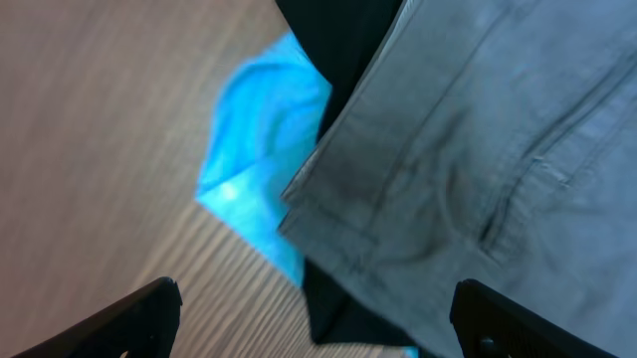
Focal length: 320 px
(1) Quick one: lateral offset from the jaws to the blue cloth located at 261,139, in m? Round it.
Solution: left 0.03 metres
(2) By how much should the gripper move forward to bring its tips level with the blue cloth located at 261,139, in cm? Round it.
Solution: ~12 centimetres
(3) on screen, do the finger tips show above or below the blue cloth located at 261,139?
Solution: below
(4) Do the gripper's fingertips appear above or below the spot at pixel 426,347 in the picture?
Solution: above
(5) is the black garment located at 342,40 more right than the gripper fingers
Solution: yep
